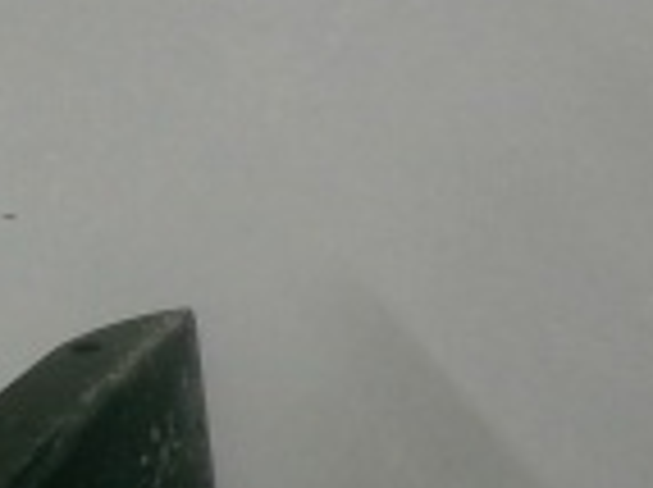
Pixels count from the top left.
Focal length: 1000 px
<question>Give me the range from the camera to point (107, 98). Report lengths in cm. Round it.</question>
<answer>Around 14 centimetres</answer>
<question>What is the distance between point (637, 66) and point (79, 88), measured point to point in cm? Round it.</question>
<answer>Around 8 centimetres</answer>
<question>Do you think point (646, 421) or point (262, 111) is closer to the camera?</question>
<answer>Point (646, 421)</answer>
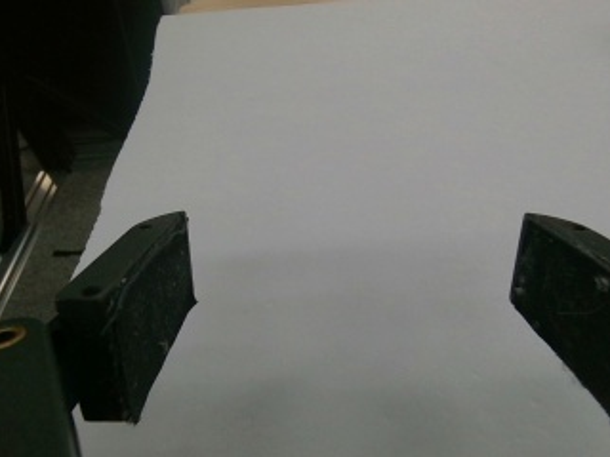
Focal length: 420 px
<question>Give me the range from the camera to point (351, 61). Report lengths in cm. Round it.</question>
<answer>Around 28 centimetres</answer>
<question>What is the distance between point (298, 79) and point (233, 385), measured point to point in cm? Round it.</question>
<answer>Around 20 centimetres</answer>
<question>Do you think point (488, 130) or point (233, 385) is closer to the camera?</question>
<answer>Point (233, 385)</answer>
